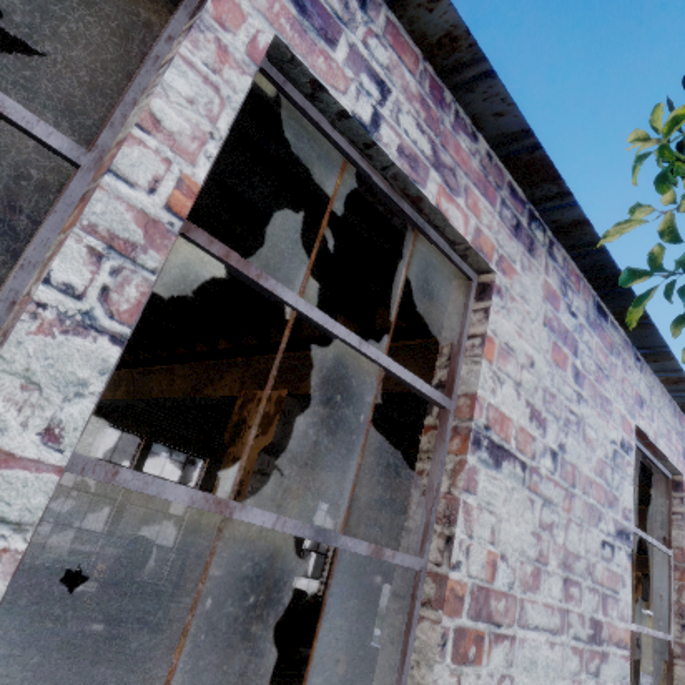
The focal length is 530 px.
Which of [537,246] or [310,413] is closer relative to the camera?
[537,246]

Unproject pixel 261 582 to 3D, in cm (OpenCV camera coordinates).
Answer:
(-74, 228, 536)

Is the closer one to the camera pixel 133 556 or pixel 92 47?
pixel 92 47

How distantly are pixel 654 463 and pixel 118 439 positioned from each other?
22.6 meters

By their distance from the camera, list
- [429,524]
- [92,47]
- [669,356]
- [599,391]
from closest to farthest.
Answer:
[429,524], [92,47], [599,391], [669,356]

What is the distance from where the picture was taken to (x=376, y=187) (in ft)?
8.21

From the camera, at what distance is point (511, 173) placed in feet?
10.6

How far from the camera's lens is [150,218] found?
154 centimetres

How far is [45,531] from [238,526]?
795 inches

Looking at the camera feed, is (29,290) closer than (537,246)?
Yes

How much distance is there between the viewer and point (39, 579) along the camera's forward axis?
12.5 meters

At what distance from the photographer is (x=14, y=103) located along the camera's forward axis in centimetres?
143

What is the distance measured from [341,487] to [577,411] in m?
9.75

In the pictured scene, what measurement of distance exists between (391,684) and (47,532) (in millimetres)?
23235

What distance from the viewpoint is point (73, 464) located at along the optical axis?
4.88 feet

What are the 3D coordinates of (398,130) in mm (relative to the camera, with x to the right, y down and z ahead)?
(268, -999, 2419)

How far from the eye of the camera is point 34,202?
4.50 m

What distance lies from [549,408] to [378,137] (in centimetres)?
205

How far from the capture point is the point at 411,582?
2.50 m

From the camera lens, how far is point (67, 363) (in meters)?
1.37

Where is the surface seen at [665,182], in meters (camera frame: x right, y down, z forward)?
(1.32, -0.65, 2.03)

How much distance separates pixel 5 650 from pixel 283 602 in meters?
10.2

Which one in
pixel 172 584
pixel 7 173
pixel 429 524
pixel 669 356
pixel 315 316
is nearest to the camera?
pixel 315 316
